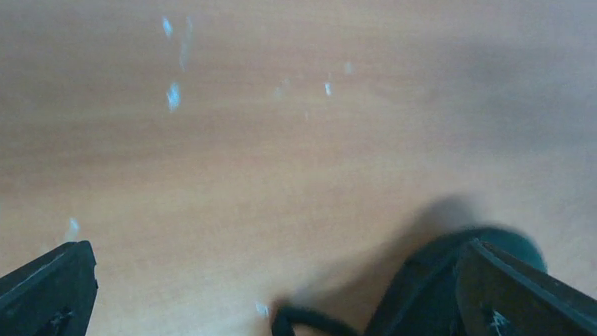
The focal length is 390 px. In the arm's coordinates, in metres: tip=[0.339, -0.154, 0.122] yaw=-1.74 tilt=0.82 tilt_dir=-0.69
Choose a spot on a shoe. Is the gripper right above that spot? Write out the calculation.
Shoe: at (415, 326)
Spot straight below the gripper: (169, 247)
Offset right in the picture ≈ 0.123 m
Offset up in the picture ≈ -0.041 m
Picture right, in the arm's axes = (cos(yaw), sin(yaw)) = (cos(-1.74), sin(-1.74)) = (-0.168, -0.986)
Picture up, in the arm's axes = (-sin(yaw), cos(yaw)) = (0.986, -0.168)
Move = offset right × picture right + offset up × picture up = 0.123 × (-0.168, -0.986) + (-0.041) × (0.986, -0.168) = (-0.061, -0.114) m
Target = tip + move = (0.339, -0.154) + (-0.061, -0.114) = (0.278, -0.268) m
Distance to move = √((-0.061)² + (-0.114)²) = 0.129 m
Lined up (within 0.02 m)? 0.129 ≥ 0.02, so no
